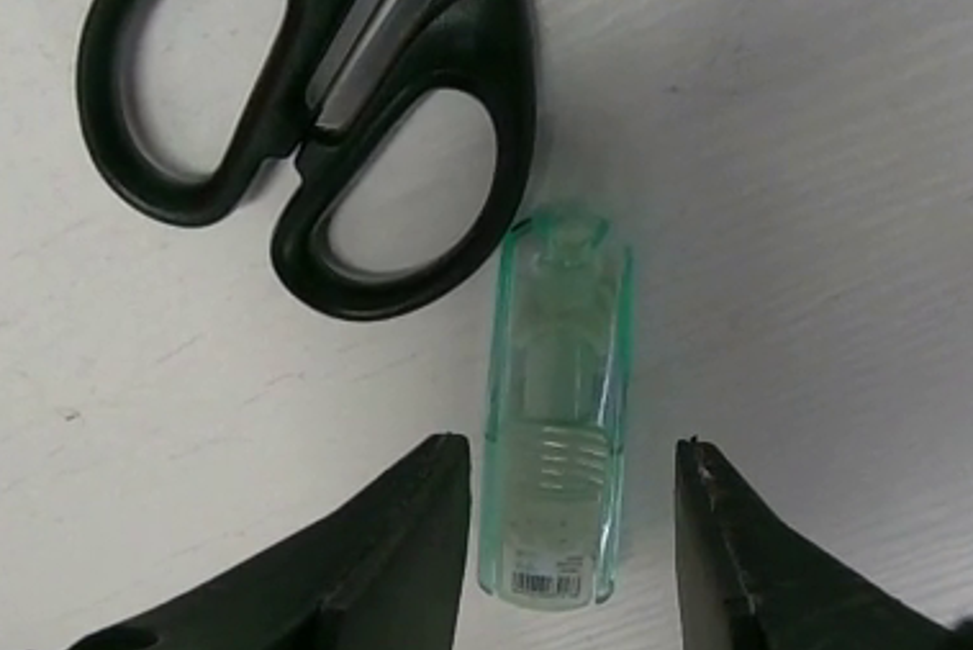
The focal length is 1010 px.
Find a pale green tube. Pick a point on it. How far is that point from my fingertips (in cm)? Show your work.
Where the fingertips would meet: pixel (568, 460), depth ≈ 14.9 cm
Pale green tube: pixel (553, 402), depth ≈ 16.8 cm
Ahead = object depth - fingertip depth = 16.8 - 14.9 = 1.9 cm
Right of the fingertips ≈ -0.3 cm
Down from the fingertips ≈ -0.8 cm
Distance = sqrt(ahead^2 + right^2 + down^2) = sqrt(1.9^2 + (-0.3)^2 + (-0.8)^2) = 2.1 cm
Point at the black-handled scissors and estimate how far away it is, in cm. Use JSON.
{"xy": [476, 42], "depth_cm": 13.9}
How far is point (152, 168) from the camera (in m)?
0.153
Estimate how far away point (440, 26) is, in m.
0.138
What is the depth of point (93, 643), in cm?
7.3
